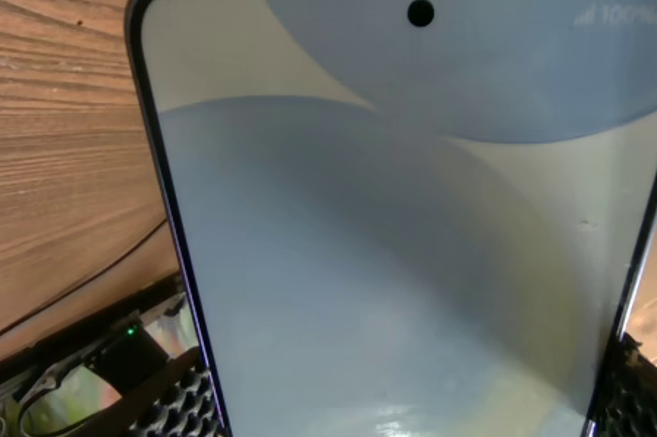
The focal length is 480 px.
For the jaws to reach the phone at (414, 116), they need to travel 5 millimetres right, 54 millimetres up and 5 millimetres back.
